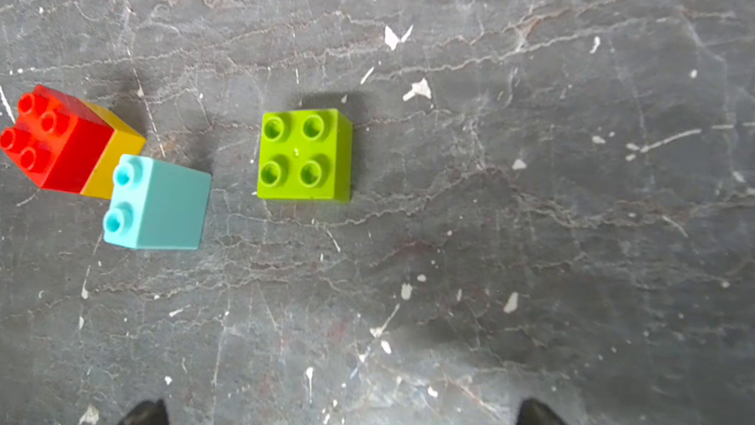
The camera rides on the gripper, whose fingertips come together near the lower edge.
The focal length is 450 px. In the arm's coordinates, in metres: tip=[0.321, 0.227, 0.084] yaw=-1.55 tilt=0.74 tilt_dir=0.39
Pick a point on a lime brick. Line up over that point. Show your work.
Lime brick: at (305, 155)
Spot straight below the gripper: (414, 359)
Gap right in the image ≈ -0.034 m
Gap up in the image ≈ 0.068 m
Image right, in the arm's axes = (cos(yaw), sin(yaw)) = (cos(-1.55), sin(-1.55)) = (0.021, -1.000)
Image up, in the arm's axes = (-sin(yaw), cos(yaw)) = (1.000, 0.021)
Move = gap right * image right + gap up * image up = -0.034 * (0.021, -1.000) + 0.068 * (1.000, 0.021) = (0.067, 0.035) m
Target = tip + move = (0.321, 0.227) + (0.067, 0.035) = (0.388, 0.262) m
Distance to move = sqrt(0.067^2 + 0.035^2) = 0.076 m
Already lined up (within 0.02 m)? 0.076 >= 0.02, so no
